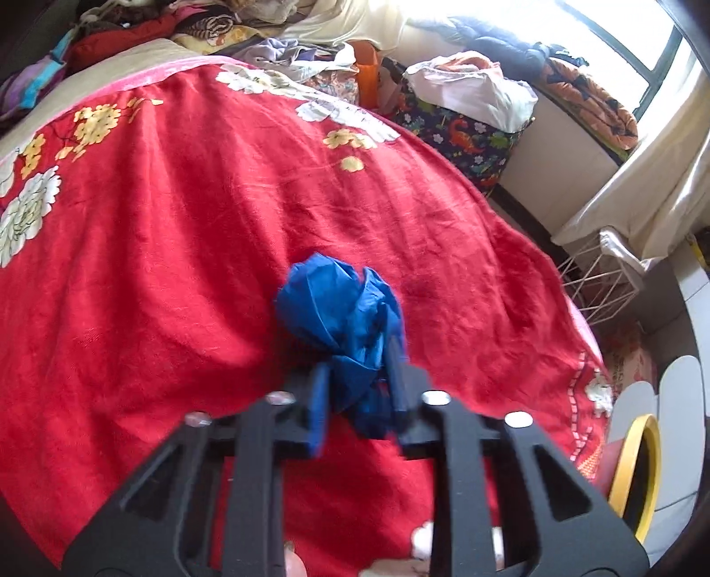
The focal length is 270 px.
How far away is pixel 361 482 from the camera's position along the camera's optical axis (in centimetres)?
9.0

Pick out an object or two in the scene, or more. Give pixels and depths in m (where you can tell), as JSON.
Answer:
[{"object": "white wire basket", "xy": [595, 275]}, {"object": "dinosaur-print bag", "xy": [461, 137], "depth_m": 0.800}, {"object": "red flowered blanket", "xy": [177, 221], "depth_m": 0.134}]

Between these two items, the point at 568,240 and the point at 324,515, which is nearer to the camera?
the point at 324,515

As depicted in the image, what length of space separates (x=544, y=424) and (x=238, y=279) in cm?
22.4

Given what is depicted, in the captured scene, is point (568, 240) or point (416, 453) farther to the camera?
point (568, 240)

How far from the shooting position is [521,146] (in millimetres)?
993

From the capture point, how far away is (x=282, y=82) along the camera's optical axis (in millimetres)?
303

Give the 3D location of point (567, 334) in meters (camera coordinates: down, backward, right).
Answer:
(0.043, -0.171, 0.174)

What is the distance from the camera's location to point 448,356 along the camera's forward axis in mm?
142

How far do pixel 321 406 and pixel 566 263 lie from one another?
4.627 ft

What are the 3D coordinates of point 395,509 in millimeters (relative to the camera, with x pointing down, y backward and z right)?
(98, -86, 17)

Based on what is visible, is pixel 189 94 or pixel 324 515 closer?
pixel 324 515

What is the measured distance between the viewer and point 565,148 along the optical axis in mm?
849

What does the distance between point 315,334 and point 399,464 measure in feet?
0.236

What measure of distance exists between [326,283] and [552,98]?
4.489 feet

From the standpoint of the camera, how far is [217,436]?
63mm

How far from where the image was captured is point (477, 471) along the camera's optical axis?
4.8cm

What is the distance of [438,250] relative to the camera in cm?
16.9
